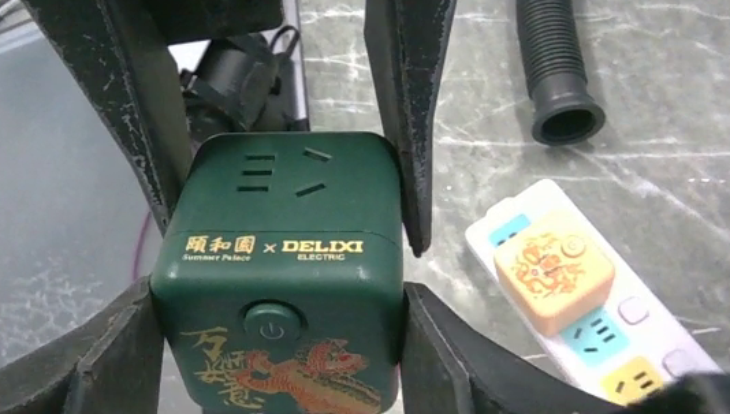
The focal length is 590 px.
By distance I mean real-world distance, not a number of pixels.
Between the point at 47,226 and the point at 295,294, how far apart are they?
600 mm

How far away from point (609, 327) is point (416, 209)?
30.2 cm

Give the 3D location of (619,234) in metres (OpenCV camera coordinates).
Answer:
(0.191, 0.021, 0.464)

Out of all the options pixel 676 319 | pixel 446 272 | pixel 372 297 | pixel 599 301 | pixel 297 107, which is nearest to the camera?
pixel 372 297

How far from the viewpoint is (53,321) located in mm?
570

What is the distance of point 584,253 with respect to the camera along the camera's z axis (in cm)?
37.7

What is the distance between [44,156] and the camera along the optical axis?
2.181ft

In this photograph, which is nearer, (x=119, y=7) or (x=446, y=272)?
(x=119, y=7)

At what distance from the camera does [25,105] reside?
0.710m

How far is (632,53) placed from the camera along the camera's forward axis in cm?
51.9

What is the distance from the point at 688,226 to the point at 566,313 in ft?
0.469

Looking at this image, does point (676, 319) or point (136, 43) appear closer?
point (136, 43)

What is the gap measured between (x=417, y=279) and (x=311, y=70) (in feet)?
0.823

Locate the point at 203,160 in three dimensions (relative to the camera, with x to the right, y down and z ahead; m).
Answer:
(-0.043, -0.012, 0.154)

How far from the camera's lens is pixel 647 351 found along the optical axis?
0.400 m

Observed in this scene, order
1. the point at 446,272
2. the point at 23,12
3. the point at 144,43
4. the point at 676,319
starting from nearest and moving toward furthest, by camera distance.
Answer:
the point at 144,43
the point at 676,319
the point at 446,272
the point at 23,12

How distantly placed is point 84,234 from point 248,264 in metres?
0.549

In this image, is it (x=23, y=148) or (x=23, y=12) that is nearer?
(x=23, y=148)

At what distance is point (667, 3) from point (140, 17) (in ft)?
1.661

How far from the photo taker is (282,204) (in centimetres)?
14.1

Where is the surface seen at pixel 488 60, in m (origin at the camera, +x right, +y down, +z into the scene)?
(0.111, -0.133, 0.555)

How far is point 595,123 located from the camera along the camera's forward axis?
0.475 m

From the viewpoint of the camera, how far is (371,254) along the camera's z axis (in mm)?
128
